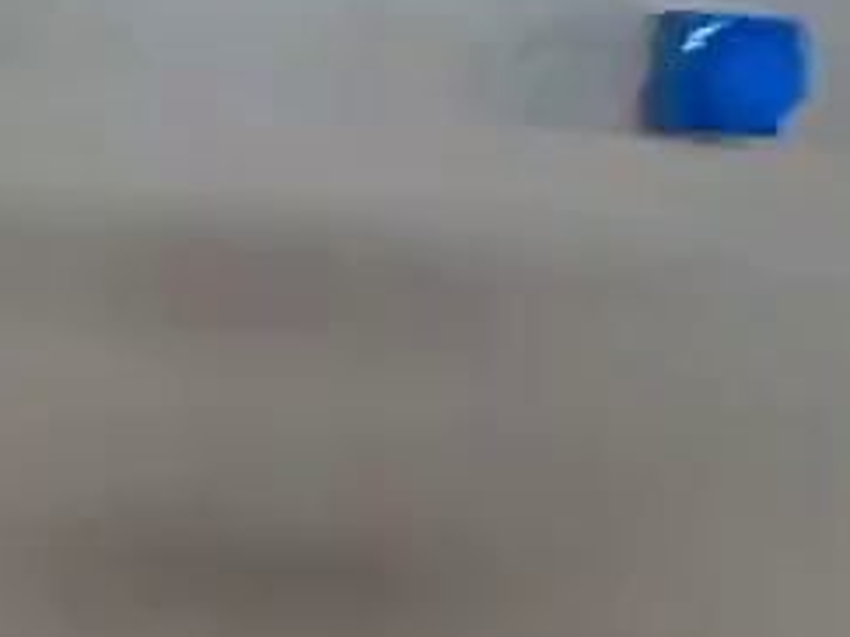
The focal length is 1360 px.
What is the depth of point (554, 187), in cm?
40.9
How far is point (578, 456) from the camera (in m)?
0.44
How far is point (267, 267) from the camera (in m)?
0.42
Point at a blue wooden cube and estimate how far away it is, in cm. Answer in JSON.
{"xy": [729, 75], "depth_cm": 35.1}
